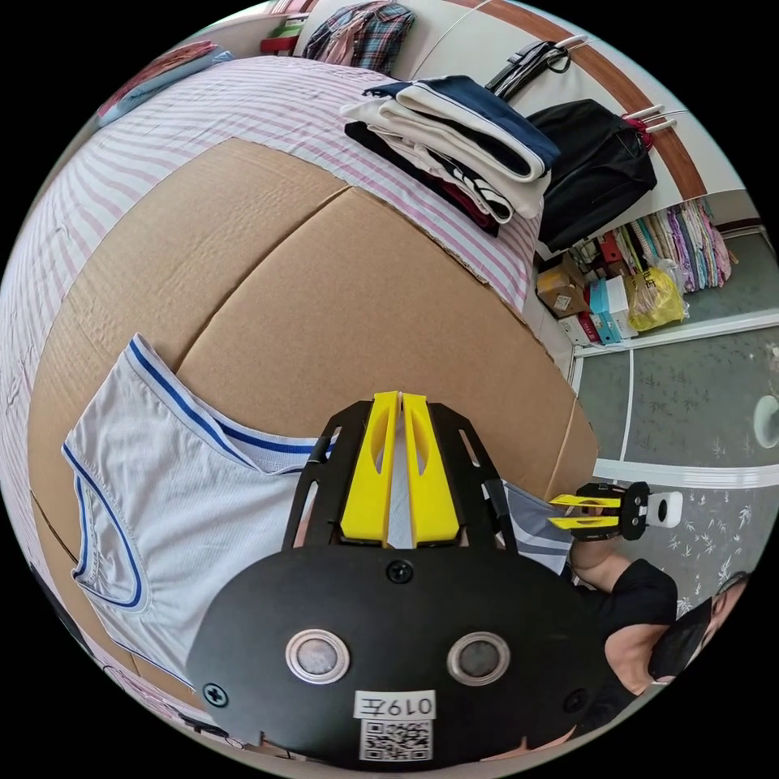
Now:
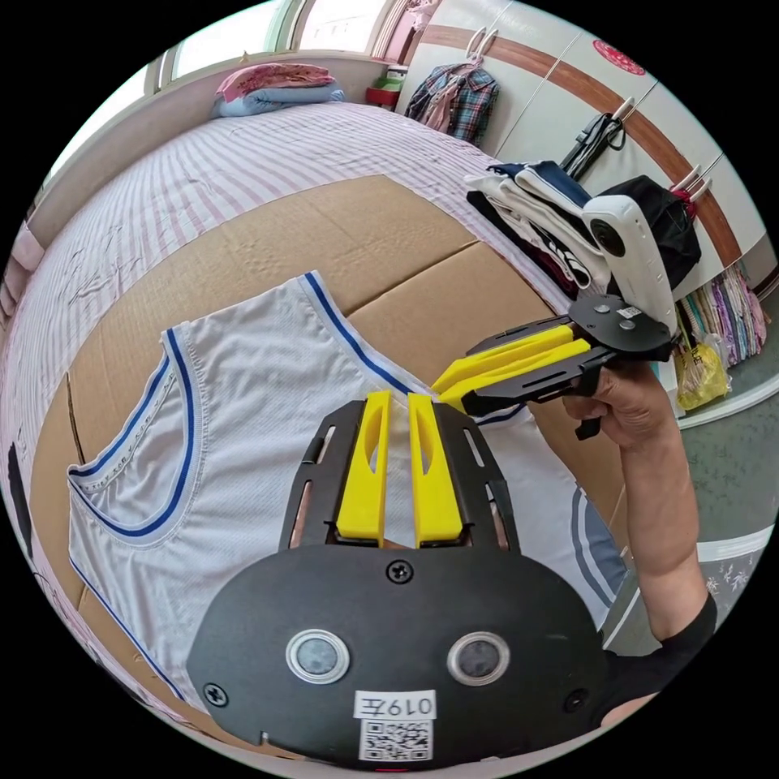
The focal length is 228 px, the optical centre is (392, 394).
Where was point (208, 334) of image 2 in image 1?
[87, 433]
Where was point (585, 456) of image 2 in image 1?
[505, 436]
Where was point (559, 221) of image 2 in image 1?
[463, 142]
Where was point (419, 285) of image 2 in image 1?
[257, 284]
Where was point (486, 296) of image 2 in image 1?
[352, 267]
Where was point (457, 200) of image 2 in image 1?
[330, 139]
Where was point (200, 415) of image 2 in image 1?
[114, 507]
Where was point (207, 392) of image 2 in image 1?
[109, 486]
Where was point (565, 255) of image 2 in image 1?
[475, 183]
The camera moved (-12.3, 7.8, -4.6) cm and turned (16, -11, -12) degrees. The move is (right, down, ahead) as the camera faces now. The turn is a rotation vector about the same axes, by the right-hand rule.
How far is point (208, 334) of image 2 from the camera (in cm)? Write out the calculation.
Same point in image 1: (87, 433)
Lens distortion: too large to triangulate
Depth by eye ≈ 20.7 cm
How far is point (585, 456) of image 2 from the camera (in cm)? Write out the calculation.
Same point in image 1: (505, 436)
Lens distortion: too large to triangulate
Depth by eye ≈ 29.0 cm
